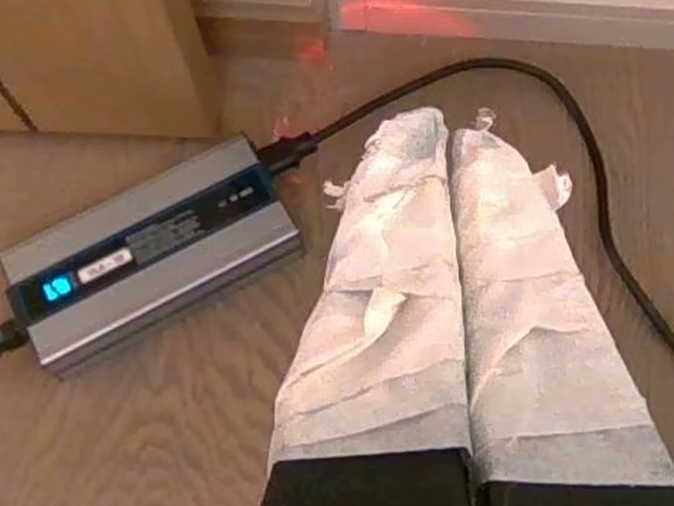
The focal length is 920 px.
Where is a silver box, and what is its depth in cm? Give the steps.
Position in the image: (153, 253)
Edges: (104, 201), (162, 317)
Size in the image = √((162 − 104)² + (317 − 201)²) = 130 px
Physical size ≈ 11.0 cm
Distance from the camera = focal length × physical size / size in the image = 920 × 11.0 / 130 = 77.8 cm
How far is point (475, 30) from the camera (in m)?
0.864
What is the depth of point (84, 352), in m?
0.728
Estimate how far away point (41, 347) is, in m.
0.715
